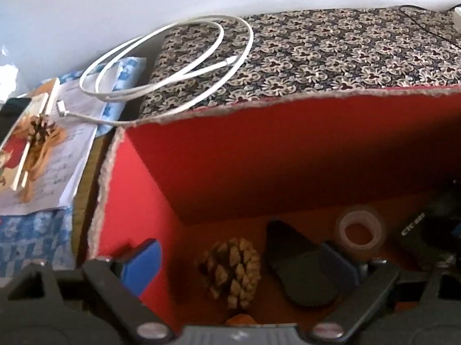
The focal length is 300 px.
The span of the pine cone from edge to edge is 1.6 in.
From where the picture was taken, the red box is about 7.2 in away.
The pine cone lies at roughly 7.2 in from the camera.
